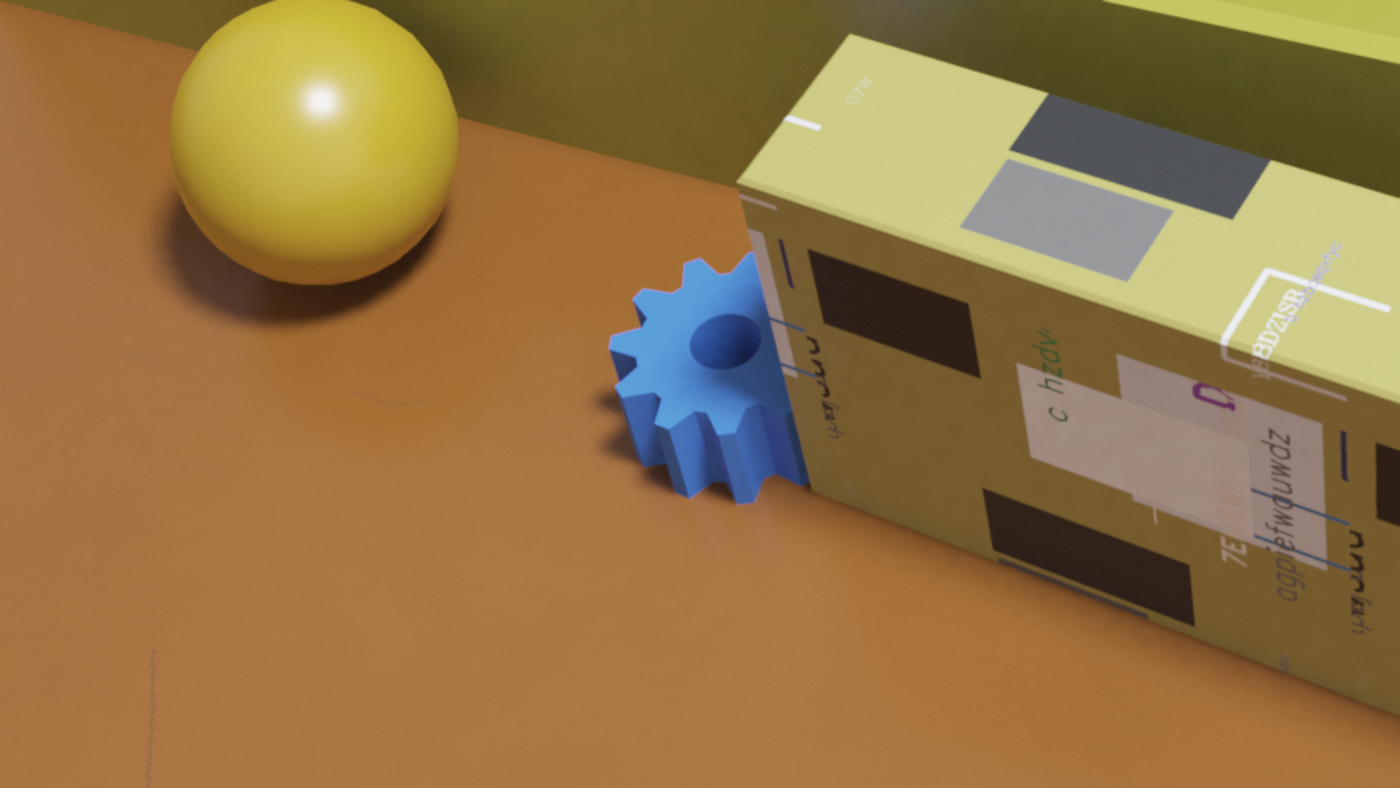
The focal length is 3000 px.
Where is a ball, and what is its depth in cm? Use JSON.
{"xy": [313, 141], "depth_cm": 56.4}
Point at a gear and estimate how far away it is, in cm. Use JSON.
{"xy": [708, 384], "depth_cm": 54.3}
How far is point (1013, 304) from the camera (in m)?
0.469
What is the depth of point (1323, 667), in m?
0.499
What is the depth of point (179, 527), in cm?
57.2
